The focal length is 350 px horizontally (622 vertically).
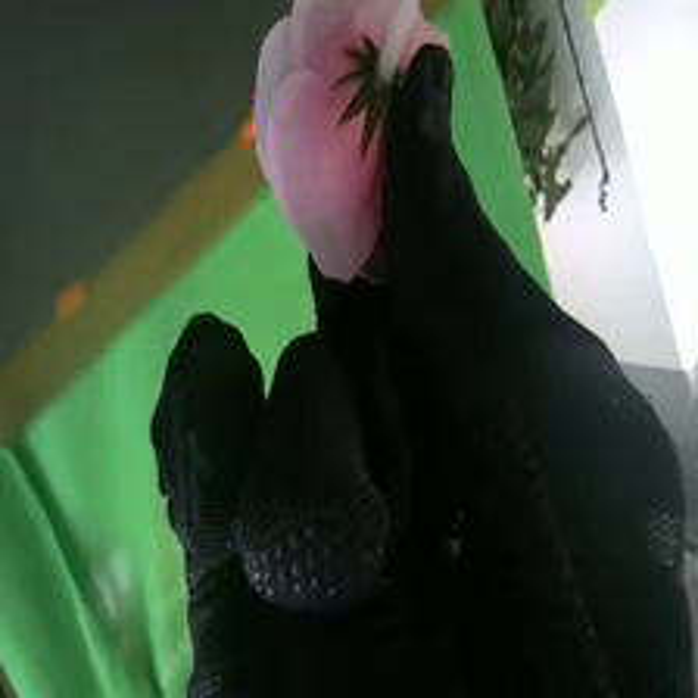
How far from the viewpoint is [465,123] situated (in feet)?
3.871

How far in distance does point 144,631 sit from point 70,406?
476 millimetres

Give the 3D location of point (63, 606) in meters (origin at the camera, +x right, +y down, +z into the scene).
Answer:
(-0.914, 0.463, 1.104)

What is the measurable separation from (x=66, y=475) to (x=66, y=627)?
0.887 feet

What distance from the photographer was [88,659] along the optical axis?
112.0cm

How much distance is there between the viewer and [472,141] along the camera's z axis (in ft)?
3.892

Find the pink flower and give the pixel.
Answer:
(325,148)

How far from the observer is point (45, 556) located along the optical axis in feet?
3.584

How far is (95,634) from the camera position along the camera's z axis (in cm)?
112.7

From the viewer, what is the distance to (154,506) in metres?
1.160

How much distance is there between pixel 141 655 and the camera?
3.816 feet

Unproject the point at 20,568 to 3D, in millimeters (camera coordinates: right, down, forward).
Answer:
(-1015, 382, 1069)

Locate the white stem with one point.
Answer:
(403, 35)

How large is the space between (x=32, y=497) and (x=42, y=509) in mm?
34

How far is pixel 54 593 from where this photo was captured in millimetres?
1097
